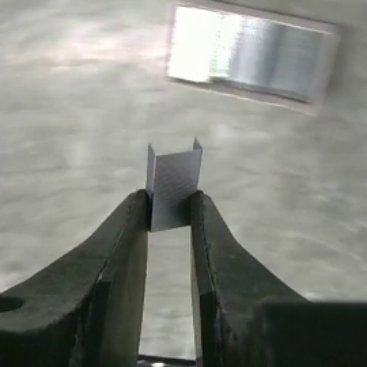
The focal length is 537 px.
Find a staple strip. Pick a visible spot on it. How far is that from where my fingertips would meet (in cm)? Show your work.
Where the fingertips would meet: at (167, 203), depth ≈ 14.9 cm
Staple strip: at (177, 170), depth ≈ 14.4 cm
Forward = object depth − fingertip depth = 14.4 − 14.9 = -0.5 cm
Right of the fingertips ≈ 0.3 cm
Down from the fingertips ≈ -0.9 cm
Total distance = √(forward² + right² + down²) = √((-0.5)² + 0.3² + (-0.9)²) = 1.1 cm
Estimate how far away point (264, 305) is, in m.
0.033
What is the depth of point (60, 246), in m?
0.266
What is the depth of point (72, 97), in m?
0.224
